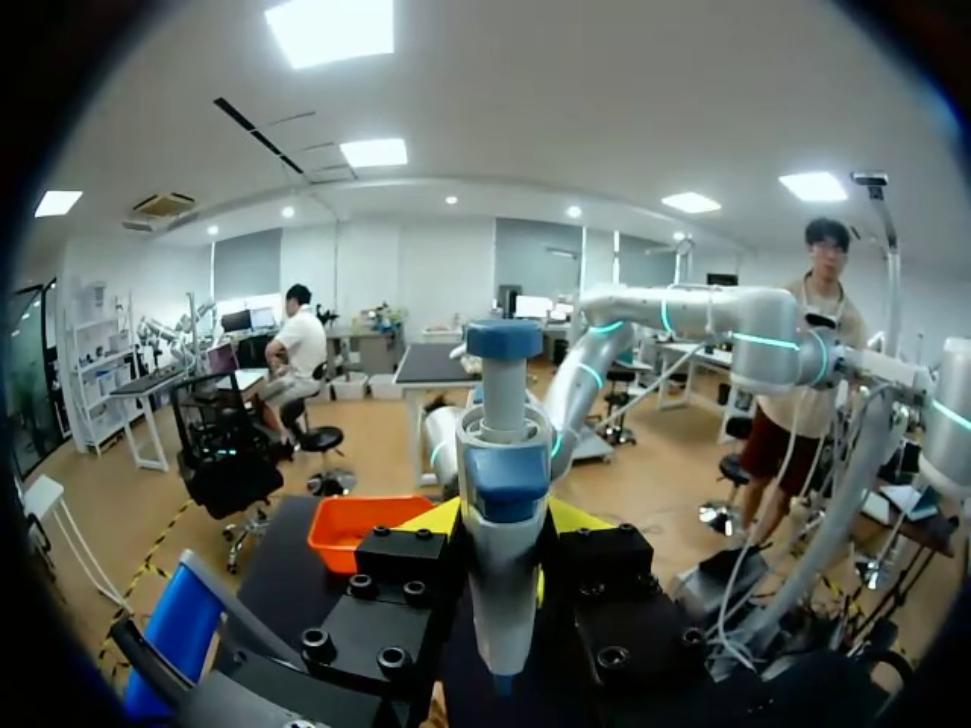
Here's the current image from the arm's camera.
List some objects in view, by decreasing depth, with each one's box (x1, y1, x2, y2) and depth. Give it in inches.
- computer monitor: [514, 294, 552, 318]; 209.2 in
- computer monitor: [249, 306, 276, 329]; 171.1 in
- computer monitor: [222, 309, 252, 332]; 157.2 in
- white storage box: [369, 373, 402, 400]; 139.8 in
- white storage box: [332, 372, 367, 400]; 135.6 in
- black stool: [602, 367, 637, 446]; 108.5 in
- black stool: [281, 399, 354, 496]; 70.9 in
- black office chair: [699, 416, 753, 535]; 61.6 in
- orange plastic bin: [308, 496, 434, 573]; 22.8 in

